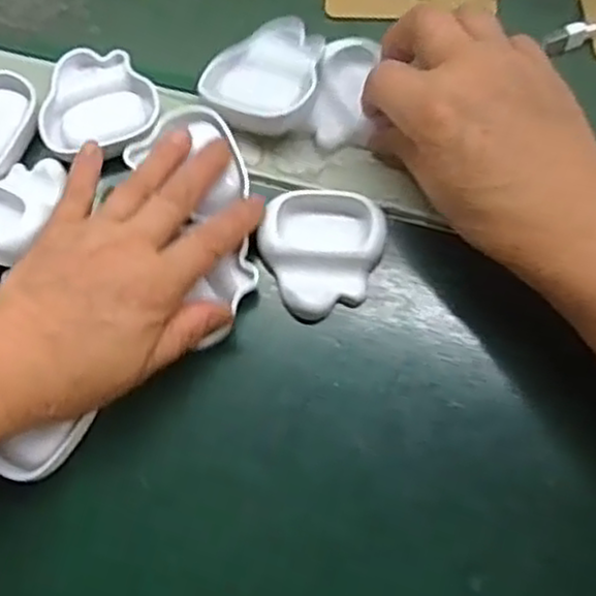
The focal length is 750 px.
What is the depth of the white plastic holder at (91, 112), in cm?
41.0
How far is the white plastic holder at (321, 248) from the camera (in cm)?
36.8
